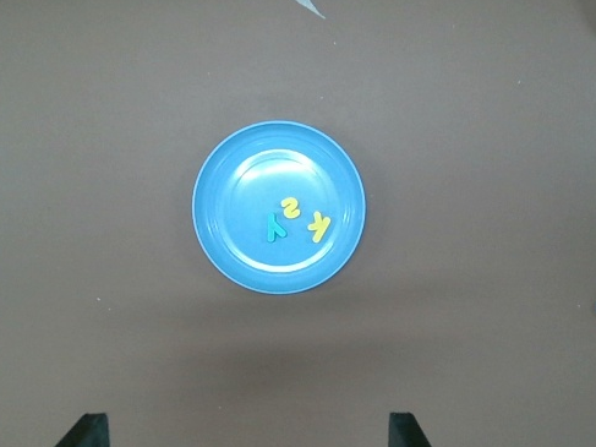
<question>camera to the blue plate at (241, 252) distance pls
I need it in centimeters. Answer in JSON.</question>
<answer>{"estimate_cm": 56.0}</answer>
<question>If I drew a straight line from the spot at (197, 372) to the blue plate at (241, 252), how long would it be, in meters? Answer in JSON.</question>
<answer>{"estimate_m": 0.163}</answer>
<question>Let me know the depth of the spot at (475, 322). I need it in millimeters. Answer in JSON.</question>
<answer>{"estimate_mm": 577}</answer>
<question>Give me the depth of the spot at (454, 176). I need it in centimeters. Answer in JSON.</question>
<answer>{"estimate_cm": 56.7}</answer>
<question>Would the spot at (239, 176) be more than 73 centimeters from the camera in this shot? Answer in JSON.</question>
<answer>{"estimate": false}</answer>
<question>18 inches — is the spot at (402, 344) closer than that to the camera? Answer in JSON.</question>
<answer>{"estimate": false}</answer>
